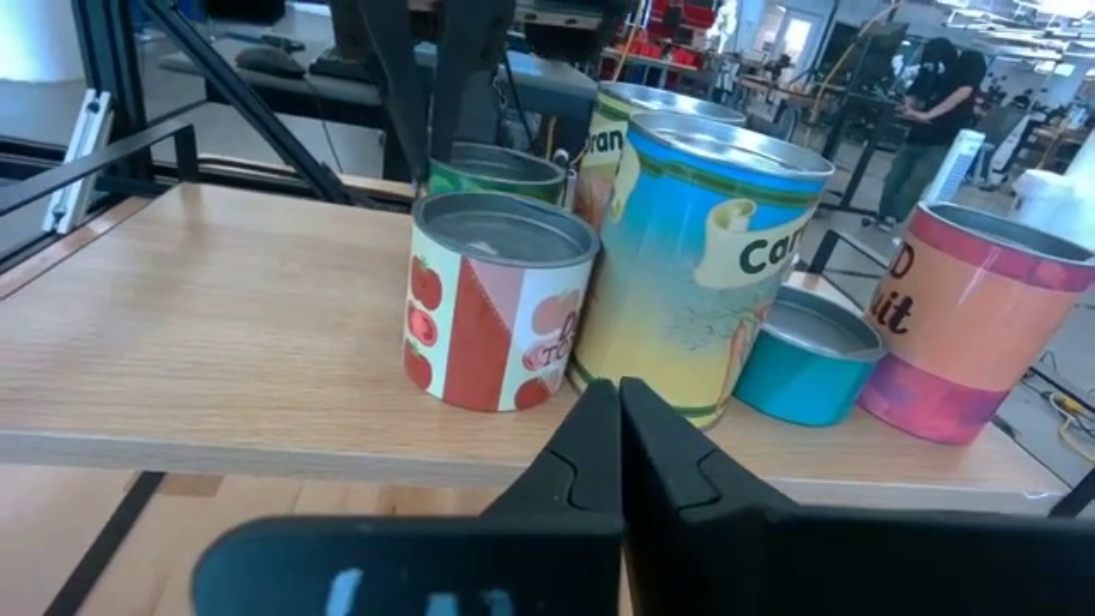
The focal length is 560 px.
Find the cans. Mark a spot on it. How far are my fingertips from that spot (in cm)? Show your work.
Where the fingertips would meet: pixel (608, 406), depth ≈ 10.9 cm
Cans: pixel (497, 317), depth ≈ 17.5 cm
Ahead = object depth - fingertip depth = 17.5 - 10.9 = 6.6 cm
Right of the fingertips ≈ -2.9 cm
Down from the fingertips ≈ -1.7 cm
Distance = √(ahead² + right² + down²) = √(6.6² + (-2.9)² + (-1.7)²) = 7.4 cm
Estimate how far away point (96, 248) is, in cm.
23.3
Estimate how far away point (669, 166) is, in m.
0.163
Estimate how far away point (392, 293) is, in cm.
25.0
